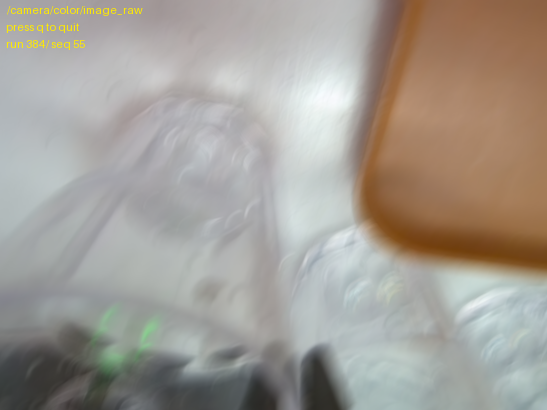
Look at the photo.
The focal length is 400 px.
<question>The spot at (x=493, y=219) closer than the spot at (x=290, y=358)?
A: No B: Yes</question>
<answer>A</answer>
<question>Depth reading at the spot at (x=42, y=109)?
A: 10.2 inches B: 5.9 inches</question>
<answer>B</answer>
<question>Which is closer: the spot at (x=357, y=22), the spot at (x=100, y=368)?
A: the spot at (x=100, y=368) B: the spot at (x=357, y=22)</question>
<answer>B</answer>
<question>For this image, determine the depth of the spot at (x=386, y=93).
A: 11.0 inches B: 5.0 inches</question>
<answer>B</answer>
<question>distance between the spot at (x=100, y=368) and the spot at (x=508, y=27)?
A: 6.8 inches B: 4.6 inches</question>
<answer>A</answer>
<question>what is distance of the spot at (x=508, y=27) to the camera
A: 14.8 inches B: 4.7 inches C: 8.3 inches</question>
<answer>B</answer>
